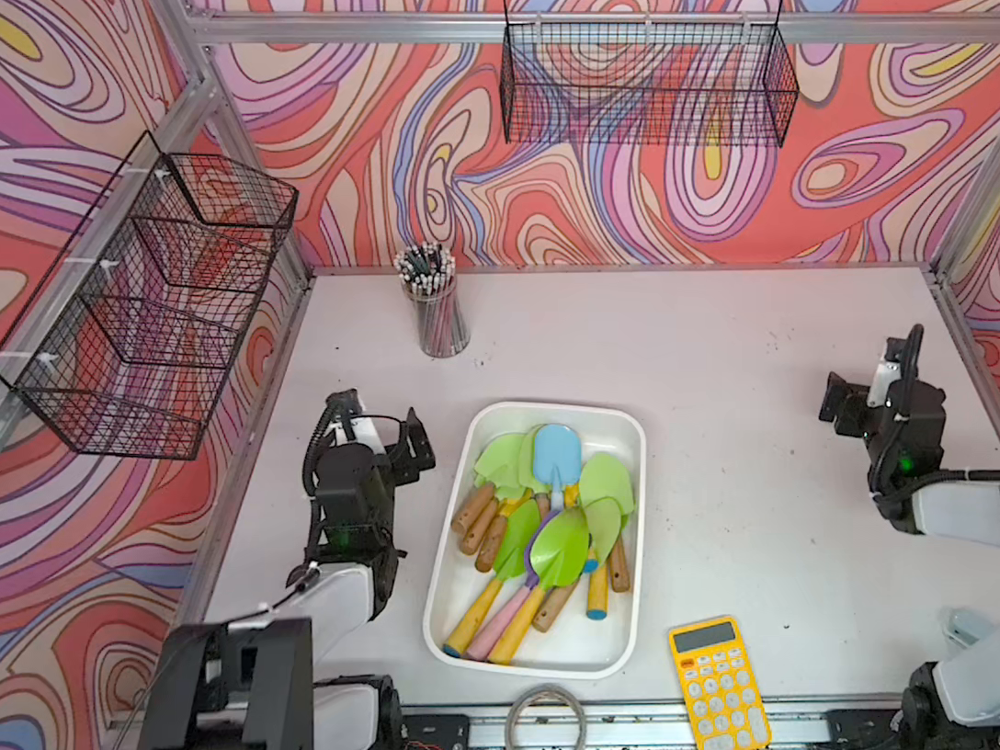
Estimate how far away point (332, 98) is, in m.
1.010
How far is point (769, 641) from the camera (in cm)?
82.5
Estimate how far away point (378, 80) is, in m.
0.989
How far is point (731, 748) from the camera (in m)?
0.746
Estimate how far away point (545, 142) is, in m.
1.074
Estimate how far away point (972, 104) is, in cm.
102.2
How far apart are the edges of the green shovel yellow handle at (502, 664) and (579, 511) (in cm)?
19.7
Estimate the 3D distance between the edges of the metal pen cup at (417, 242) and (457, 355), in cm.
19.5
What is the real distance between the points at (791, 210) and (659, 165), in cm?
25.2
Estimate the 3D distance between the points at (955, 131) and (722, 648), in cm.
84.5
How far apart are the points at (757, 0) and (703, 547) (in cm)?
74.0
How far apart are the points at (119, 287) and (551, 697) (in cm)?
67.0
